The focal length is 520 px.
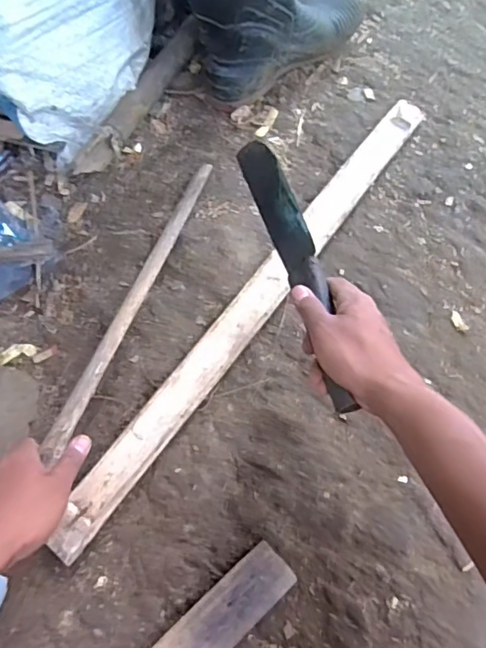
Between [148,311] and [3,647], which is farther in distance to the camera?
[148,311]

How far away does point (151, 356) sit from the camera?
23.71 inches

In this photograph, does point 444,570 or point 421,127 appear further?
point 421,127

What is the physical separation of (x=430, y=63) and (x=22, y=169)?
2.078 feet

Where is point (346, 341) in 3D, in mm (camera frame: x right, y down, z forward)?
(82, 14, 413)

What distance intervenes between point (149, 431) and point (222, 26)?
512mm

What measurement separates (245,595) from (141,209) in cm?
48.4

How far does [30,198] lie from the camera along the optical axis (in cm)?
71.8

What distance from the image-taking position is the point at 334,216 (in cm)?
64.9

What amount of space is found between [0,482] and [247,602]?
9.34 inches

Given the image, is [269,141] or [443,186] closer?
[443,186]

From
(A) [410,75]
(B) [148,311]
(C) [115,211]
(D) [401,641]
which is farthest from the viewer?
(A) [410,75]

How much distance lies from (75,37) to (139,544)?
61.1 centimetres

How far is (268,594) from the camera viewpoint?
1.544 feet

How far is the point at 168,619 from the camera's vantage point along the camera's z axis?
477 millimetres

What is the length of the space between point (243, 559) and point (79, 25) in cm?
65.4

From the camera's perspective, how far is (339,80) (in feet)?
2.619

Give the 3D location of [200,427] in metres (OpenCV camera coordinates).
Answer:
(-0.046, 0.112, 0.559)

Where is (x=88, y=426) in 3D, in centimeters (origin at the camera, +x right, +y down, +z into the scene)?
(-17.3, 11.4, 57.7)

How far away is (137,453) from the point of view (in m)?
0.532

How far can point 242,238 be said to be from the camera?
2.114 feet

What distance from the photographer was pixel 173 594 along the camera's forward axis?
19.07 inches

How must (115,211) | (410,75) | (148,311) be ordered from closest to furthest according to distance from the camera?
(148,311) → (115,211) → (410,75)
